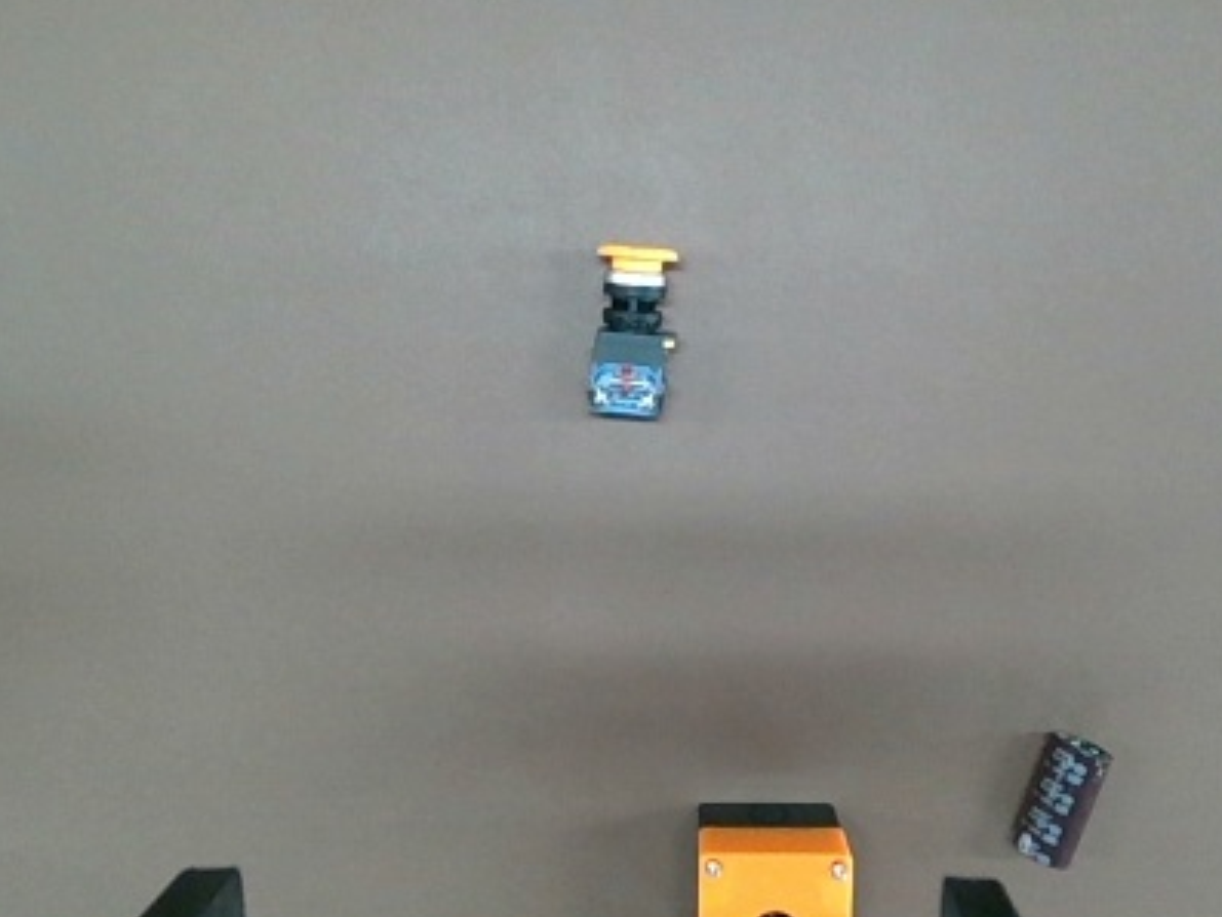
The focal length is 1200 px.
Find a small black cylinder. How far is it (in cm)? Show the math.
Position in the image: (1063, 801)
Edges: (1033, 861), (1082, 738)
Apparent span = √((1082 − 1033)² + (861 − 738)²) = 132 px
Real span ≈ 6.7 cm
Depth = focal length × real span / apparent span = 1200 × 6.7 / 132 = 60.9 cm
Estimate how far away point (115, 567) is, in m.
0.597
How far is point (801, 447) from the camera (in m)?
0.591
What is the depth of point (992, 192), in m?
0.576
